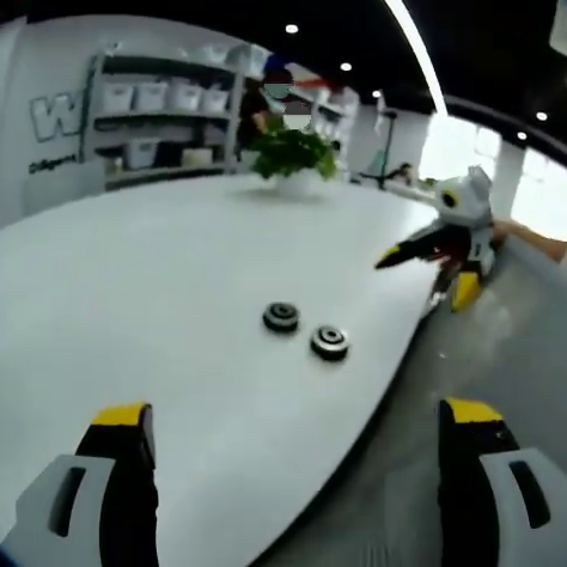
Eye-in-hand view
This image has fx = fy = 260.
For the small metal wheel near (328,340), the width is 4 cm.
